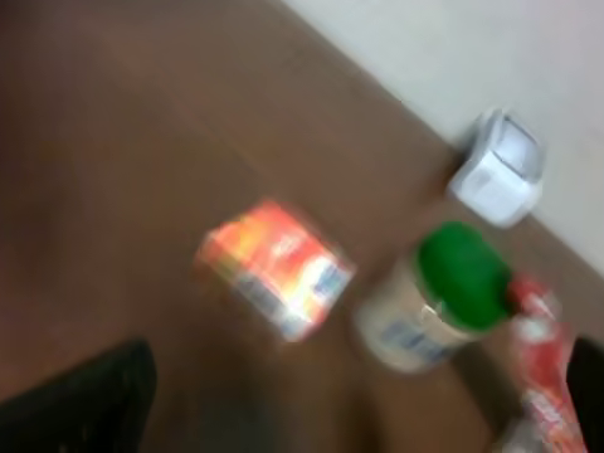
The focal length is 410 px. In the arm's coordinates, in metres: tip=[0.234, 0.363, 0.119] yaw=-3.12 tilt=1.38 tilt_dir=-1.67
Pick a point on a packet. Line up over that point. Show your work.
Packet: pixel (278, 267)
Where the gripper would land: below the image
Gap right in the image ≈ -0.001 m
Gap up in the image ≈ 0.113 m
Image right, in the arm's axes = (cos(yaw), sin(yaw)) = (cos(-3.12), sin(-3.12)) = (-1.000, -0.022)
Image up, in the arm's axes = (-sin(yaw), cos(yaw)) = (0.022, -1.000)
Move = gap right · image right + gap up · image up = -0.001 · (-1.000, -0.022) + 0.113 · (0.022, -1.000) = (0.003, -0.113) m
New position = tip + move = (0.234, 0.363) + (0.003, -0.113) = (0.237, 0.250) m
Length of the move = √(0.003² + (-0.113)²) = 0.113 m
Lined up before the move (within 0.02 m)? 0.113 ≥ 0.02, so no
